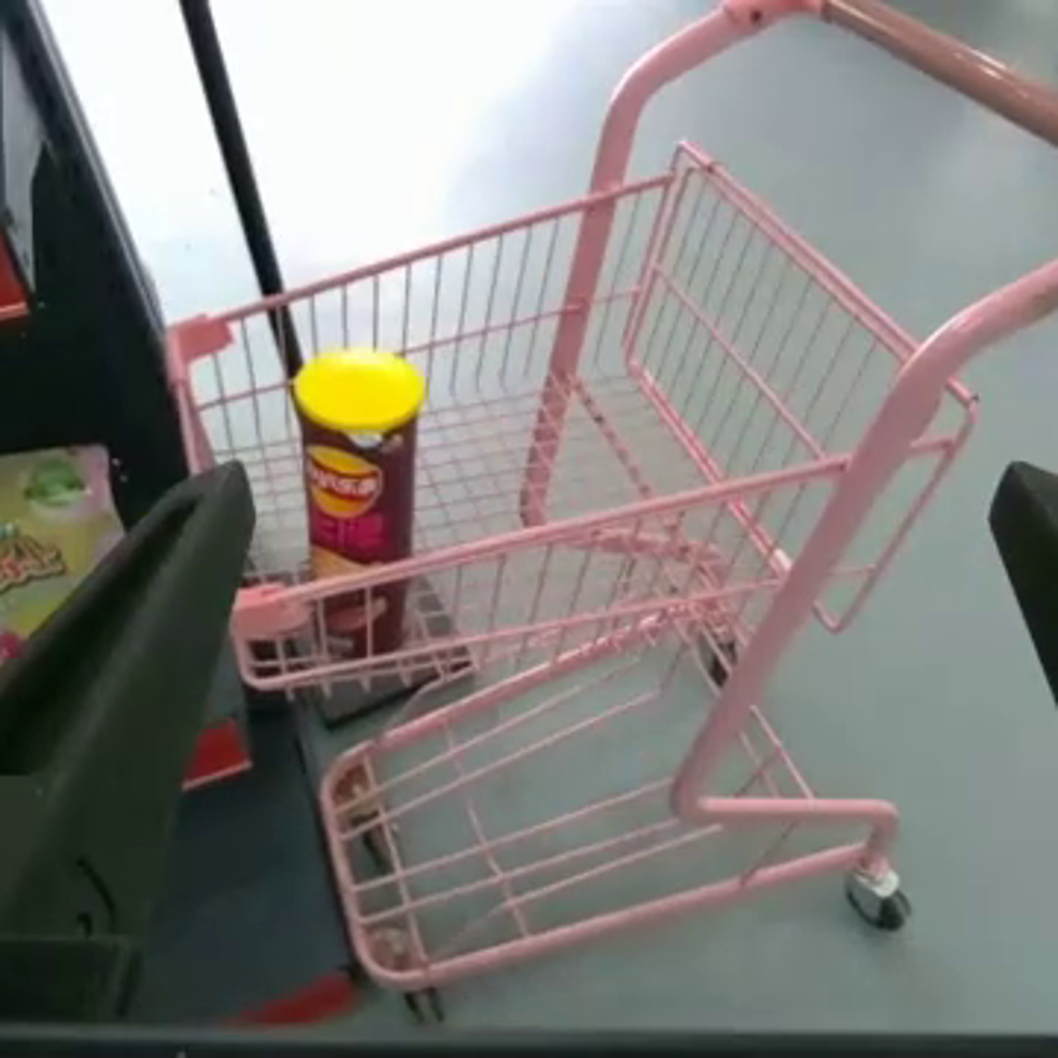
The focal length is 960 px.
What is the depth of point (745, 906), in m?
1.17
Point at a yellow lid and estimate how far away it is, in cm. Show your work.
Position in the image: (360, 383)
Edges: (295, 389), (424, 389)
Apparent span = 424 − 295 = 129 px
Real span ≈ 7.0 cm
Depth = focal length × real span ÷ apparent span = 960 × 7.0 ÷ 129 = 52.1 cm
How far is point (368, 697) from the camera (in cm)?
127.9
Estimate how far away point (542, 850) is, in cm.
117.1
